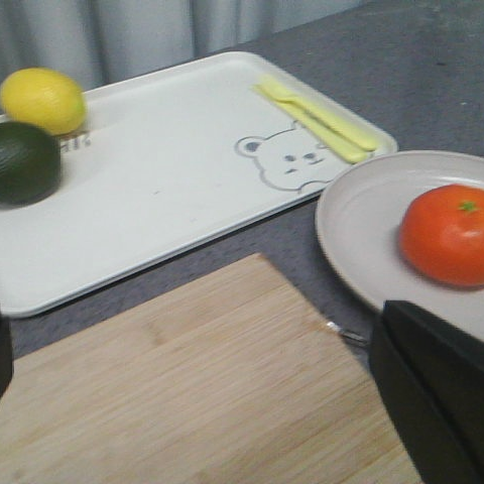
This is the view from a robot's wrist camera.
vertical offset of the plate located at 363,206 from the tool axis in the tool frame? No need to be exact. Down by 2 inches.
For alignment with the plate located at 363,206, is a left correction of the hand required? Nope.
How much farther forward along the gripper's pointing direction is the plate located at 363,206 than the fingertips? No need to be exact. Around 11 inches.
